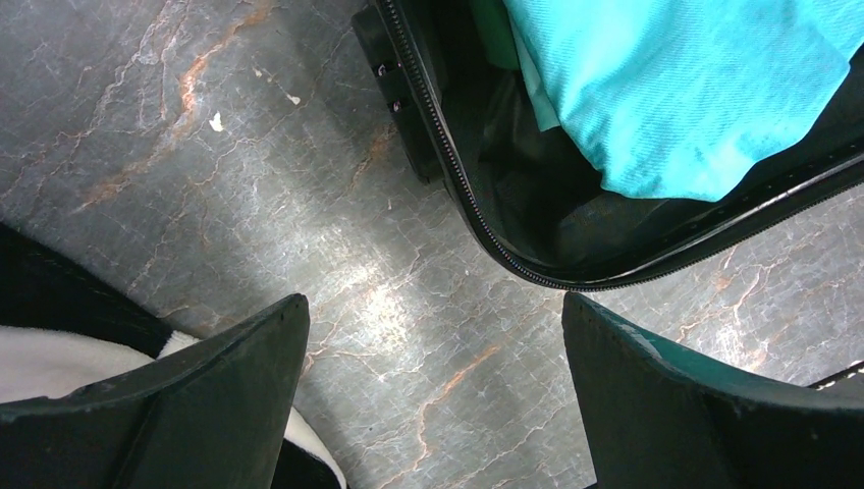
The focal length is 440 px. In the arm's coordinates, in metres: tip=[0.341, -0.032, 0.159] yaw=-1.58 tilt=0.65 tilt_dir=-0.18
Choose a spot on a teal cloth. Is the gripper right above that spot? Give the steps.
Teal cloth: at (691, 84)
Going straight down, the gripper lands at: (406, 220)
Error right in the picture ≈ 0.110 m
Error up in the picture ≈ 0.075 m
Picture right, in the arm's axes = (cos(yaw), sin(yaw)) = (cos(-1.58), sin(-1.58)) = (-0.009, -1.000)
Picture up, in the arm's axes = (-sin(yaw), cos(yaw)) = (1.000, -0.009)
Move = error right × picture right + error up × picture up = 0.110 × (-0.009, -1.000) + 0.075 × (1.000, -0.009) = (0.074, -0.111) m
New position = tip + move = (0.341, -0.032) + (0.074, -0.111) = (0.415, -0.143) m
Distance to move = √(0.074² + (-0.111)²) = 0.133 m
Lined up (within 0.02 m)? 0.133 ≥ 0.02, so no
